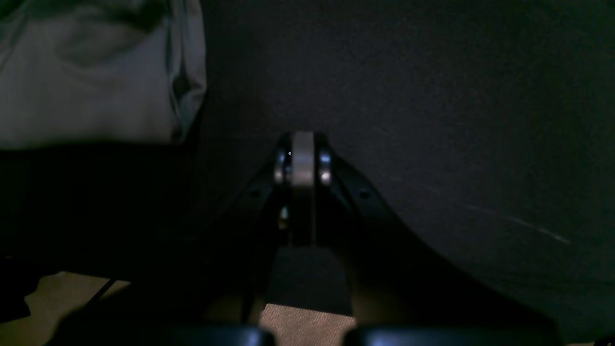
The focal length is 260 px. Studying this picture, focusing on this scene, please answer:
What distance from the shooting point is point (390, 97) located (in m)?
0.186

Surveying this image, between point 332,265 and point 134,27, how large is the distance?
227mm

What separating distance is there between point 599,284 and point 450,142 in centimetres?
15.6

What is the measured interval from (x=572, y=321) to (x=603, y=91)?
0.558 ft

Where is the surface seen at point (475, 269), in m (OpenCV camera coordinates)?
(0.125, 0.072, 0.196)

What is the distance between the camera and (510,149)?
185 mm

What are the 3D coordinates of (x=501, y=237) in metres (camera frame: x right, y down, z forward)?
(0.141, 0.047, 0.192)

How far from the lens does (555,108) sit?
180mm

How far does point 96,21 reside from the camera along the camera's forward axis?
190mm

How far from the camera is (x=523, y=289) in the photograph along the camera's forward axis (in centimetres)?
19.5

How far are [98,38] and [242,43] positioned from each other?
0.107 meters

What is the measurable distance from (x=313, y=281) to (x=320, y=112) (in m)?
0.128

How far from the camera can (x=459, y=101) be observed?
0.603 ft

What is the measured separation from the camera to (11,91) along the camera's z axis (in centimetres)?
19.8

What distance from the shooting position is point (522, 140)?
0.184 metres

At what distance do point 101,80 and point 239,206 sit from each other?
0.197m

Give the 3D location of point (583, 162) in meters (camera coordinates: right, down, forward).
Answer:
(0.194, -0.008, 0.183)

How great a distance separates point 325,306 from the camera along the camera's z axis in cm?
20.5
